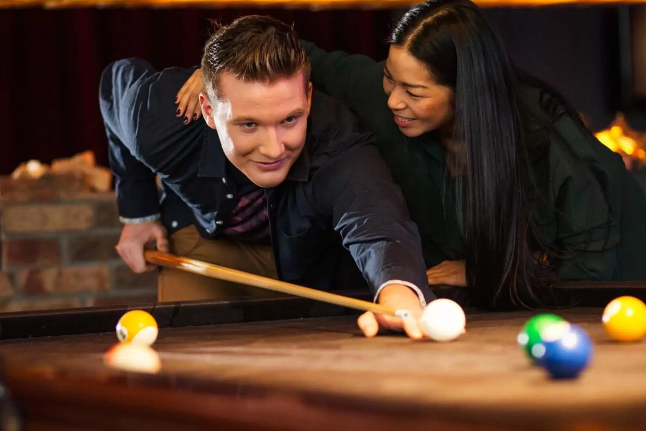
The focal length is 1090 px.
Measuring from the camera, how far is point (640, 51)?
18.2ft

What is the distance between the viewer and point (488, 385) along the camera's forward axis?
121 cm

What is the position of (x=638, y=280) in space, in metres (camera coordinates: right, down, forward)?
(0.71, 0.15, 2.47)

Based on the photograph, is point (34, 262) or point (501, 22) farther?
point (501, 22)

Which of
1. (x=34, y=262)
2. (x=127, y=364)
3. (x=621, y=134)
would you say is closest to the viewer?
(x=127, y=364)

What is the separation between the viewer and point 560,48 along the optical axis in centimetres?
576

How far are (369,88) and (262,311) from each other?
2.52 ft

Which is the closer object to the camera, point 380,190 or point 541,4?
point 380,190

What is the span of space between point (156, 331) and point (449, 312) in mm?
485

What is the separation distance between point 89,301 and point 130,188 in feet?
3.33

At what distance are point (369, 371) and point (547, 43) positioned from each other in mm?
4661

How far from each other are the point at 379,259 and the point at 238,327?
292mm

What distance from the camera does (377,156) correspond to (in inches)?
91.2

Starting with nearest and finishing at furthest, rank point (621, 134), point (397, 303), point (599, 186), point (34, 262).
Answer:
point (397, 303) < point (599, 186) < point (34, 262) < point (621, 134)

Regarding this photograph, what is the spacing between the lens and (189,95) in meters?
2.58

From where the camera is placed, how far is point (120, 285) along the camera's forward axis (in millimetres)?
3879

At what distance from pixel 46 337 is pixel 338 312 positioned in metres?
0.58

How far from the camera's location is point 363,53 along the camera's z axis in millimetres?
5863

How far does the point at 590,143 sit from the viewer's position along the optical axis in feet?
8.39

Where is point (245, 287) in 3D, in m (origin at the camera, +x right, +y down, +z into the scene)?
(-0.20, 0.19, 2.85)

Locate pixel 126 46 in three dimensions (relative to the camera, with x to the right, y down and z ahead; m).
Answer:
(-0.99, -0.85, 5.43)

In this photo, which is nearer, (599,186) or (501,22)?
(599,186)

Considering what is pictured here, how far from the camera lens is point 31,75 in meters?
5.27
